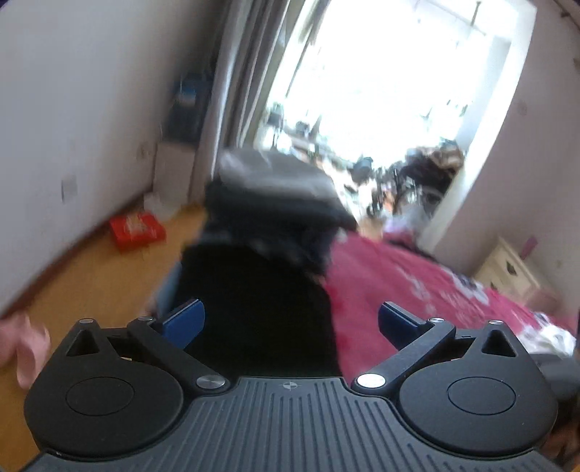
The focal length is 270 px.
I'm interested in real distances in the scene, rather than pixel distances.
I'm wondering how far the spot at (68, 296) is from the spot at (303, 240). Tell me briefly. Somewhere around 3.0 feet.
The spot at (359, 343) is how far from the camera? Answer in a sentence. Its depth is about 1.5 feet.
What is the distance between the camera and the spot at (68, 296)? Tell me briefly. Close to 2.4 feet.
